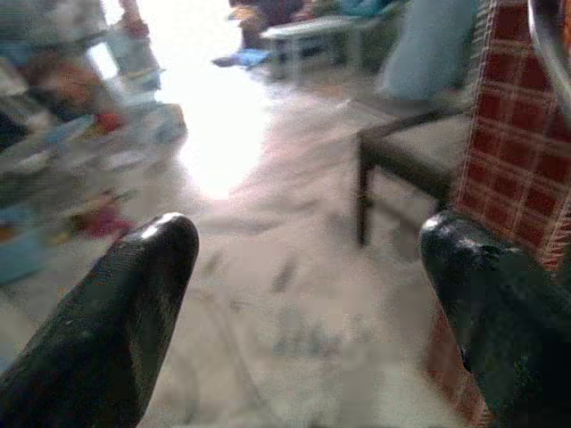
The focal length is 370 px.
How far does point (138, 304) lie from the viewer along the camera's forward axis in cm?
6.6

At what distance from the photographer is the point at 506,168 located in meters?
0.494

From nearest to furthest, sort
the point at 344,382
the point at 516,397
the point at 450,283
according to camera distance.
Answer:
1. the point at 516,397
2. the point at 450,283
3. the point at 344,382

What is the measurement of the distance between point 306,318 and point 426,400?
1.175 feet

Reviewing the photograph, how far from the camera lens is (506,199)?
50.9cm

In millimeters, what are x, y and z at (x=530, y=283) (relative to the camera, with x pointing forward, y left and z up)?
(65, -44, -13)

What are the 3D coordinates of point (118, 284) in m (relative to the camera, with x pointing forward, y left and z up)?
(0.065, 0.030, -0.013)

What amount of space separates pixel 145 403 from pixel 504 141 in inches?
21.24

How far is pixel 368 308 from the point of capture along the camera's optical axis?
3.389 ft

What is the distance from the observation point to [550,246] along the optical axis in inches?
18.64

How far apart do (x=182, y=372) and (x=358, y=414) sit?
452 millimetres

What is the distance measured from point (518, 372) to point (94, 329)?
0.072m

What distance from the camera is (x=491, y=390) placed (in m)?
0.070

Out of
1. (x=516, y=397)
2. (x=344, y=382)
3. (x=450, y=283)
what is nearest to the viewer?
(x=516, y=397)

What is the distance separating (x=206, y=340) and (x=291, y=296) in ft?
0.896

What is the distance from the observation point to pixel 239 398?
0.876 meters

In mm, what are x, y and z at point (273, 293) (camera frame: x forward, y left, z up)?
(1117, 42, -245)

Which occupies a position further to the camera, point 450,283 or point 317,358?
point 317,358

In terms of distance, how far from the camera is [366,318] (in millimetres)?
1007

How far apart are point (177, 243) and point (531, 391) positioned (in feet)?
0.251

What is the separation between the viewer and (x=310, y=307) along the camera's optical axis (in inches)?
41.70

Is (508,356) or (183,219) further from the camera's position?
(183,219)

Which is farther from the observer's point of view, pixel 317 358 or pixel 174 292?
pixel 317 358
